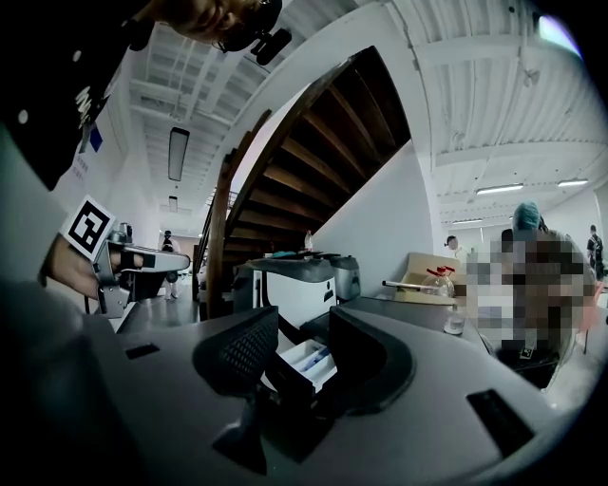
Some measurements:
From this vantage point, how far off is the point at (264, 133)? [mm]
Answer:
1153
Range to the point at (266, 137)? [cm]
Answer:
113.5
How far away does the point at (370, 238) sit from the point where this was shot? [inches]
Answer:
66.1
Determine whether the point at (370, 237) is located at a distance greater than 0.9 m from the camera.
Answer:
yep
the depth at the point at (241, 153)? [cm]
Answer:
126.8
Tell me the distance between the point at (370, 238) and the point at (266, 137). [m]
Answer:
1.595
